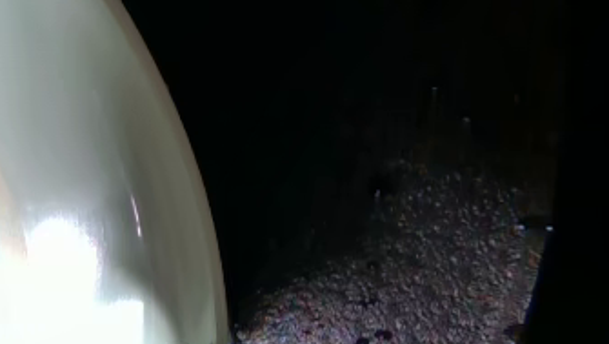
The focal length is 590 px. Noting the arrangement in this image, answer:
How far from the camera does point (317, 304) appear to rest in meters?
0.10

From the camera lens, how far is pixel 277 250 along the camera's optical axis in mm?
101

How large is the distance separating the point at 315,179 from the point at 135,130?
0.03 meters

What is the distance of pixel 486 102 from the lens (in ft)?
0.31

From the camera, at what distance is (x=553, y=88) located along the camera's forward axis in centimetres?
9.5

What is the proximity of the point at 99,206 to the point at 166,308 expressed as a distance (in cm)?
2.1

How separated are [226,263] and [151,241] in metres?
0.01

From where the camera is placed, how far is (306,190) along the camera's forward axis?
0.322 feet

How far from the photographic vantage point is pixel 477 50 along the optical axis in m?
0.09

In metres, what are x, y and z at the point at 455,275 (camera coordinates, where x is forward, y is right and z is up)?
(0.104, 0.025, -0.017)

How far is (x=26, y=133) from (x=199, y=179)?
3.0cm

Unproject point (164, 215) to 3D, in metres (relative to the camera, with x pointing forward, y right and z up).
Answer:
(0.097, -0.024, -0.007)

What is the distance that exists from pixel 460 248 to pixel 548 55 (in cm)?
3.2

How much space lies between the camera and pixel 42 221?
9.5cm

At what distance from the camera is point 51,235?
0.315ft

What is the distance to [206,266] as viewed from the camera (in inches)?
3.95

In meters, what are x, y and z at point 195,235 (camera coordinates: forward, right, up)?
(0.099, -0.019, -0.011)

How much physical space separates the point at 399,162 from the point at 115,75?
47mm
